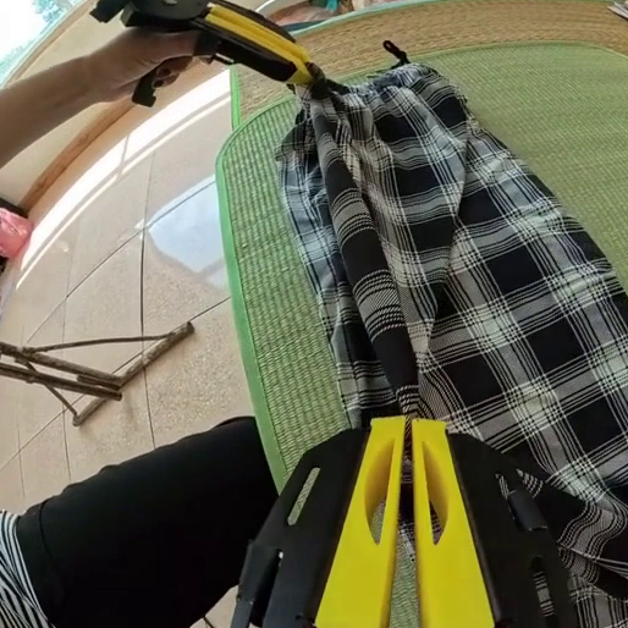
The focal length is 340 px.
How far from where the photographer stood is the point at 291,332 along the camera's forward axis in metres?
0.294

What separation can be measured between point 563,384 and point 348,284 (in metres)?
0.184

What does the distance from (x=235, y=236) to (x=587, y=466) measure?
1.246 ft

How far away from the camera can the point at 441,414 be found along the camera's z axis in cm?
22.6

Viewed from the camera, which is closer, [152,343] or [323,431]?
[323,431]

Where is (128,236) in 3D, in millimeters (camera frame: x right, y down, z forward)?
(-891, -418, 1607)

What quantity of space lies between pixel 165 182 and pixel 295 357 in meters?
1.693

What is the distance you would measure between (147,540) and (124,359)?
1236 mm

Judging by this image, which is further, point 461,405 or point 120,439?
point 120,439

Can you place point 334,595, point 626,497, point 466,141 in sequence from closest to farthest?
point 334,595 → point 626,497 → point 466,141

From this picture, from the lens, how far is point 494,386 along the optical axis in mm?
223

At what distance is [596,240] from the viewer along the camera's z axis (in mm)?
249

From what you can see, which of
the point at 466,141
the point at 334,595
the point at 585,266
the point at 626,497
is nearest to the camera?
the point at 334,595

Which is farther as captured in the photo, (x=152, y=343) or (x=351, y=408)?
(x=152, y=343)

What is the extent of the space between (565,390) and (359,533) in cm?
22.1

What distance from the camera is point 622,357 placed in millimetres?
193

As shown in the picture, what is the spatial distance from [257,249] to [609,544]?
389 mm

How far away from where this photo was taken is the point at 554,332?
0.731 ft

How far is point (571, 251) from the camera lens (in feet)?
0.795

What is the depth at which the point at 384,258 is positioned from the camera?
0.268 m

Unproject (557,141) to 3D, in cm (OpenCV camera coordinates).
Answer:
(24.5, -21.8, 31.0)

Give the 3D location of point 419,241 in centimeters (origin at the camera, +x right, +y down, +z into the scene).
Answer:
(8.7, -6.6, 29.2)

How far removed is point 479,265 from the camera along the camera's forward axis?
10.57 inches
